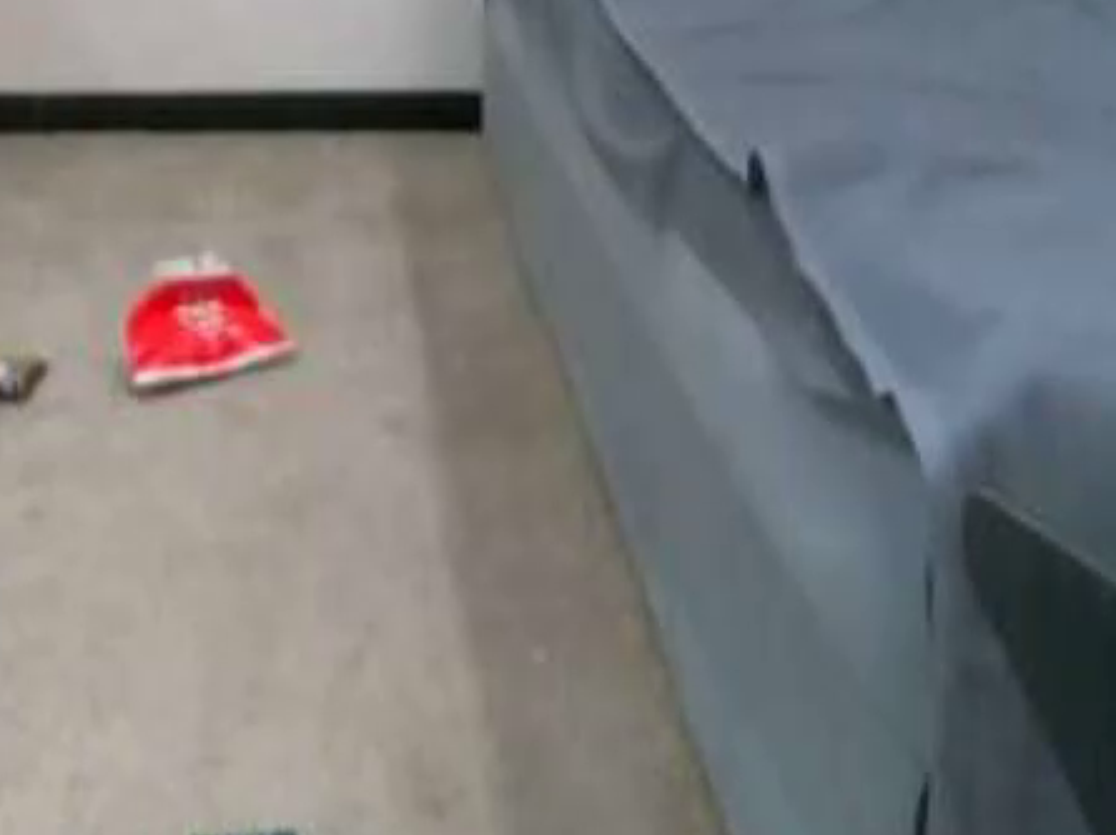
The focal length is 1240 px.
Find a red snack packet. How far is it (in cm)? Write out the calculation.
Location: (199, 324)
Edge pixels: (127, 333), (264, 304)
Size in the image = sqrt((264 - 127)^2 + (333 - 304)^2) = 140 px
Real size ≈ 14.0 cm
Distance from the camera = focal length * real size / size in the image = 1240 * 14.0 / 140 = 124.0 cm
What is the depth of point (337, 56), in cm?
185.5
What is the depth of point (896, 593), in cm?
42.2
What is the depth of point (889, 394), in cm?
42.8
